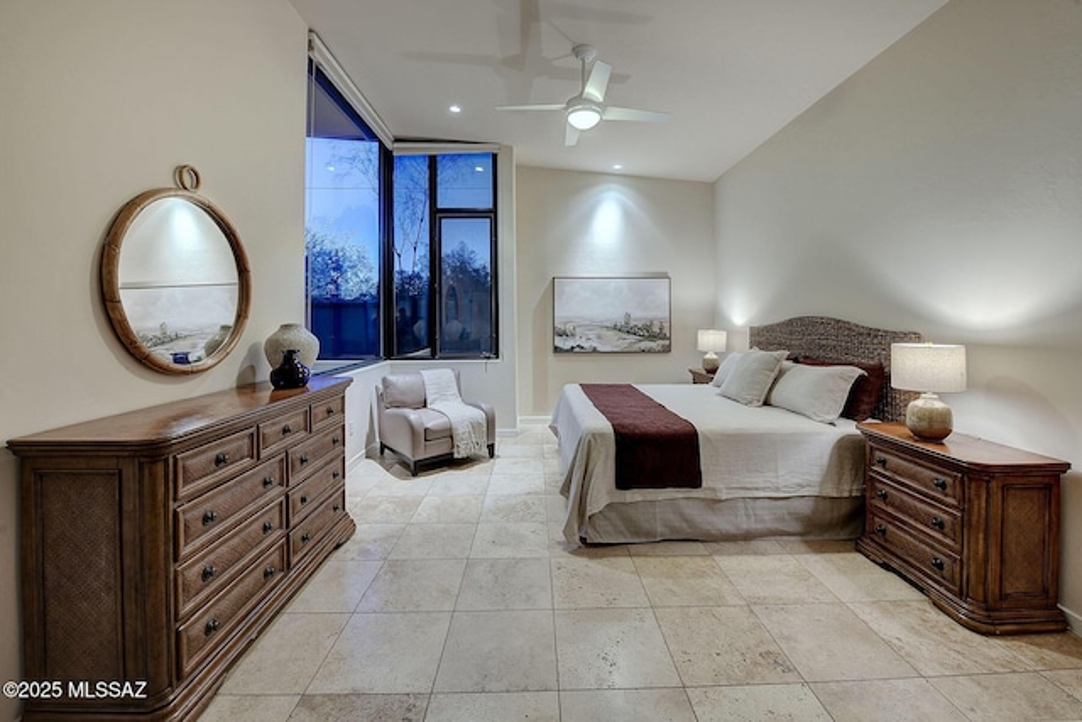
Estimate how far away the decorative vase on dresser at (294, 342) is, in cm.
264.5
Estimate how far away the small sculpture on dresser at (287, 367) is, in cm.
254.9
